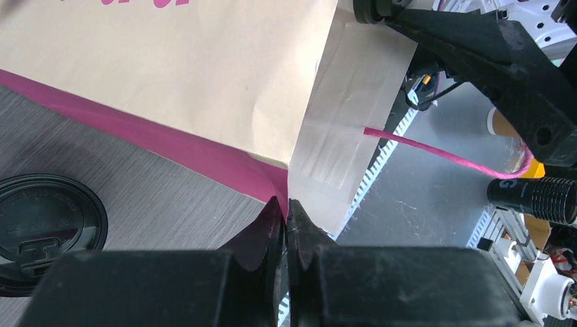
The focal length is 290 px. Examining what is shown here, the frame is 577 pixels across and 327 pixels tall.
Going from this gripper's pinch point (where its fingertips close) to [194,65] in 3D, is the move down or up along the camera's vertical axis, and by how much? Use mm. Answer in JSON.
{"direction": "up", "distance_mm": 52}

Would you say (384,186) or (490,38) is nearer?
(490,38)

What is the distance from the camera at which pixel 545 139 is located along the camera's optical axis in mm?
123

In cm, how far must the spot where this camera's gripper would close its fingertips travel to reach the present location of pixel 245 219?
23.9

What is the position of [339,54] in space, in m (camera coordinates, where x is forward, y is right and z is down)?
(0.201, 0.035, -0.076)

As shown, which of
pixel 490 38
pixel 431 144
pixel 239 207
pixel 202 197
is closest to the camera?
pixel 490 38

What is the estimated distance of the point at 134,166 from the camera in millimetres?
306

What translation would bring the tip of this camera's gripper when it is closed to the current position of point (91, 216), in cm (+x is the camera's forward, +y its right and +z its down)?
(10.5, -16.9, 2.7)

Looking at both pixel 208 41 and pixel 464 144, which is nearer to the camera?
pixel 208 41

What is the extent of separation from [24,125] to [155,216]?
0.142 meters

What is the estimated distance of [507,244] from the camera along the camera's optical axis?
2.368 ft

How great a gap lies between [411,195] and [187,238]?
0.397 m

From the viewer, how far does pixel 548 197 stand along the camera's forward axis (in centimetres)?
59.7

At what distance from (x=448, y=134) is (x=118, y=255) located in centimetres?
65.3

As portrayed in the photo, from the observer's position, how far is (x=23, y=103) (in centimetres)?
25.6

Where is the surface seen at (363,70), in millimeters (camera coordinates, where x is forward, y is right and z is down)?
(194, 50, -63)

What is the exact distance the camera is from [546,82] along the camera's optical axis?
12.9cm

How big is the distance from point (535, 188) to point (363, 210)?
428mm

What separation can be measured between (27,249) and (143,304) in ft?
0.909

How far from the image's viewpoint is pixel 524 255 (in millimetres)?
777

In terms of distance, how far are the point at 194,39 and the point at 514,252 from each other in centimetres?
92.4

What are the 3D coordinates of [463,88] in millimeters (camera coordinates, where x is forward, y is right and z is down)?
(596, 357, -158)

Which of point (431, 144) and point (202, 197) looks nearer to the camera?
point (202, 197)

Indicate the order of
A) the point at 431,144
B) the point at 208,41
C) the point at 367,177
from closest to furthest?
1. the point at 208,41
2. the point at 367,177
3. the point at 431,144

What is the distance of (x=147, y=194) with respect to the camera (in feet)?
1.032

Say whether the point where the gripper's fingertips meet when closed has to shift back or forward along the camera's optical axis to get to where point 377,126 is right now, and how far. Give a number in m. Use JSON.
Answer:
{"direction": "forward", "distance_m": 0.037}

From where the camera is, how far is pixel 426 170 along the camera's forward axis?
21.90 inches
